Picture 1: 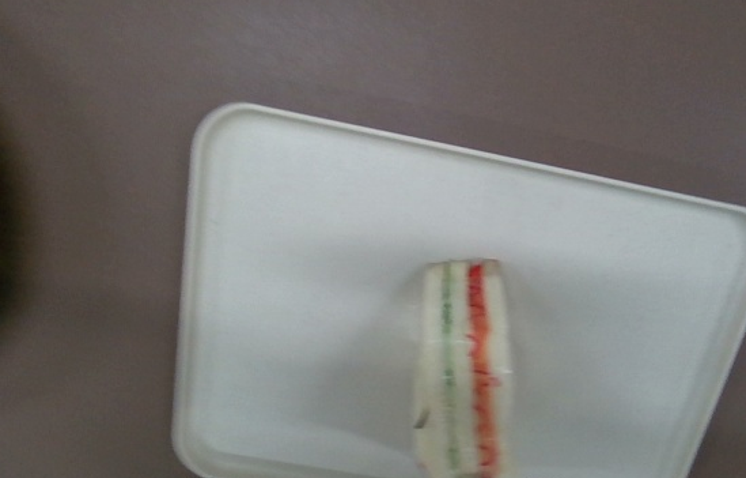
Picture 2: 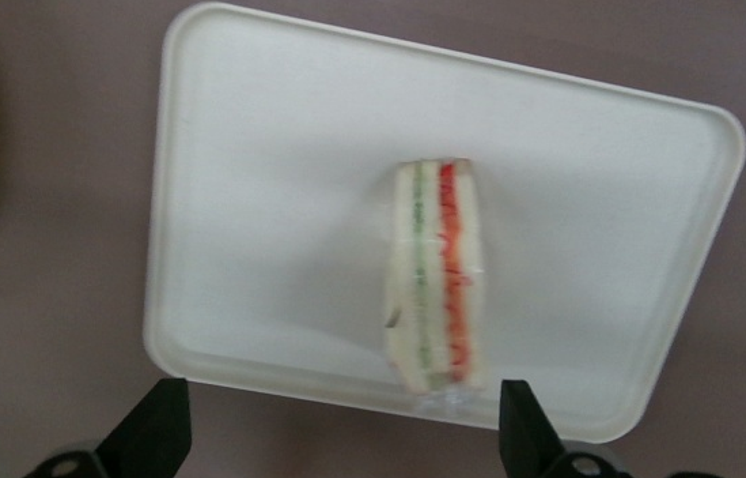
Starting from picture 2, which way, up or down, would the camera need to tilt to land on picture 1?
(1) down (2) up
(2)
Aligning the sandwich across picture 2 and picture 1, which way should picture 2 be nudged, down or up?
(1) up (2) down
(2)
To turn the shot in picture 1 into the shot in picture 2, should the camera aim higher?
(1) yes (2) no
(2)
